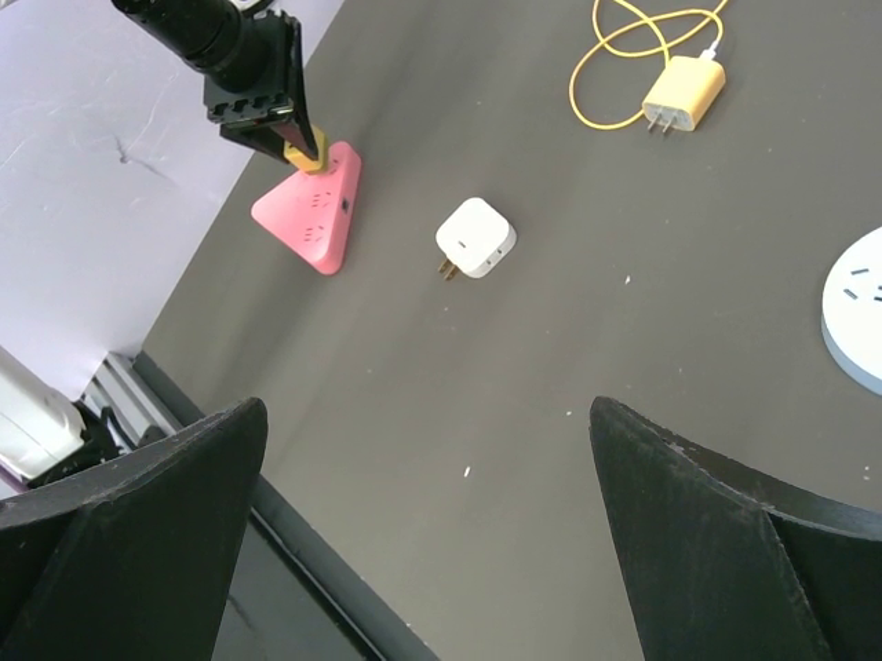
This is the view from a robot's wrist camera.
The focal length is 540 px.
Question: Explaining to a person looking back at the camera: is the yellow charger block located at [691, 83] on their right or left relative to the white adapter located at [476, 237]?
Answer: Left

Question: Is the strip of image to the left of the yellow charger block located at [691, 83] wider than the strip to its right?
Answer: Yes

